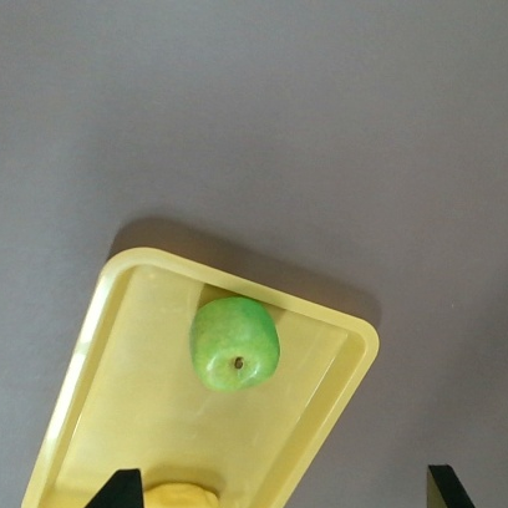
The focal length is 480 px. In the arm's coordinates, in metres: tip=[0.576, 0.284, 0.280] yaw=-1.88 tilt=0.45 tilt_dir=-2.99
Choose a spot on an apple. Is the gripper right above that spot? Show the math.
Apple: at (233, 330)
Going straight down, the gripper lands at: (230, 209)
Gap right in the picture ≈ -0.009 m
Gap up in the picture ≈ -0.081 m
Picture right, in the arm's axes = (cos(yaw), sin(yaw)) = (cos(-1.88), sin(-1.88)) = (-0.304, -0.953)
Picture up, in the arm's axes = (-sin(yaw), cos(yaw)) = (0.953, -0.304)
Move = gap right × picture right + gap up × picture up = -0.009 × (-0.304, -0.953) + (-0.081) × (0.953, -0.304) = (-0.074, 0.033) m
Goal = tip + move = (0.576, 0.284) + (-0.074, 0.033) = (0.502, 0.317) m
Distance to move = √((-0.074)² + 0.033²) = 0.081 m
Lined up (within 0.02 m)? 0.081 ≥ 0.02, so no
